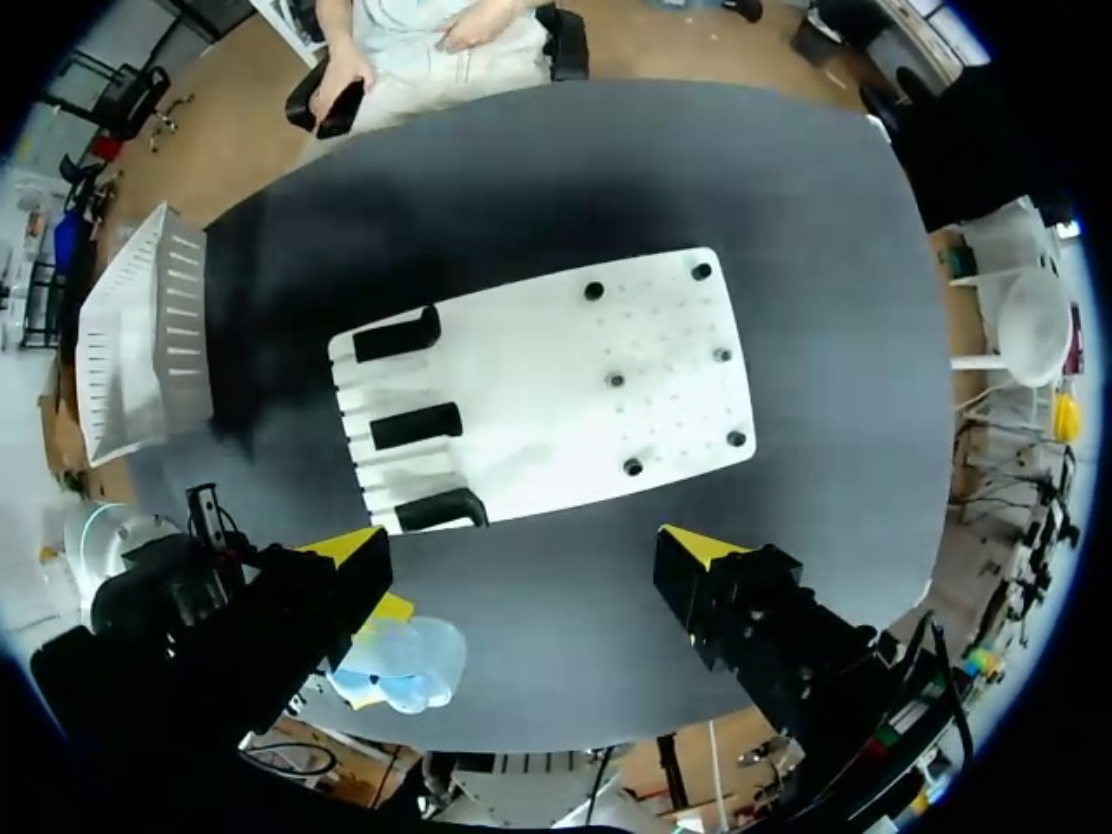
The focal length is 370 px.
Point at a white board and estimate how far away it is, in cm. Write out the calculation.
Location: (572, 383)
Edge pixels: (518, 281), (570, 508)
Apparent size = sqrt((570 - 518)^2 + (508 - 281)^2) = 233 px
Physical size: about 16.0 cm
Distance from the camera = focal length * physical size / apparent size = 370 * 16.0 / 233 = 25.4 cm
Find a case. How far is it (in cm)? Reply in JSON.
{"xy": [402, 664], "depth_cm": 8.4}
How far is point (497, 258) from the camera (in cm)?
24.5
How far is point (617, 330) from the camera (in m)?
0.238
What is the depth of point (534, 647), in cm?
26.8
